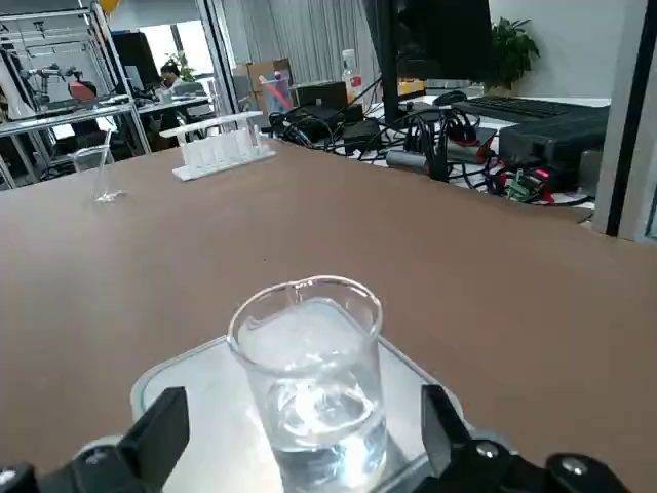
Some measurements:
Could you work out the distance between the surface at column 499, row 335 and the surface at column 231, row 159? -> 73.7 cm
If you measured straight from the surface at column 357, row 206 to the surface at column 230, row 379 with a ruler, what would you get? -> 35.8 cm
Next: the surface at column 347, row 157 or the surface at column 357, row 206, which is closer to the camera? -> The surface at column 357, row 206
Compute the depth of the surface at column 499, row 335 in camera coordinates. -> 28.2 cm
